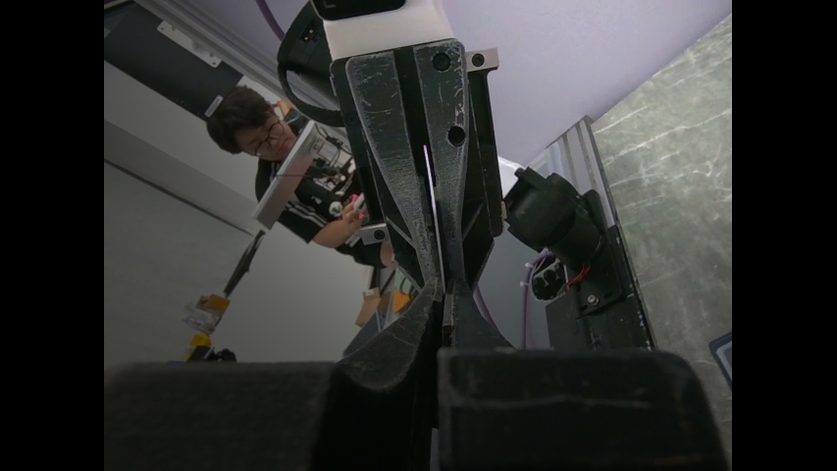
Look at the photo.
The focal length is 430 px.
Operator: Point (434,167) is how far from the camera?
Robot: roughly 0.6 ft
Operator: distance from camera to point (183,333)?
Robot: roughly 9.2 ft
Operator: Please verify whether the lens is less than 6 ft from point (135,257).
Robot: no
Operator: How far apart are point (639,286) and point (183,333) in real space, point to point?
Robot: roughly 9.6 ft
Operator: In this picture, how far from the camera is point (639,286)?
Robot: roughly 1.5 ft
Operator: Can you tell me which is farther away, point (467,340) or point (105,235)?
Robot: point (105,235)
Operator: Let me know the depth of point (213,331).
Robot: roughly 9.0 ft
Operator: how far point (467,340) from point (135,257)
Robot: roughly 10.7 ft
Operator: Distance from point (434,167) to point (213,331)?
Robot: roughly 9.6 ft
